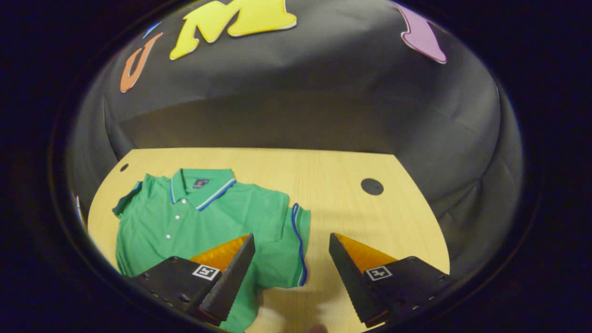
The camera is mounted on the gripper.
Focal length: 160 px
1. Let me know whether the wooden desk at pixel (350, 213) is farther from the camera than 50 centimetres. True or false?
False
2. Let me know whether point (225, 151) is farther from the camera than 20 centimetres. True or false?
True
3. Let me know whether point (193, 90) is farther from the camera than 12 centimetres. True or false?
True
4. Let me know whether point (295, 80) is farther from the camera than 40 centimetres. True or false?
False
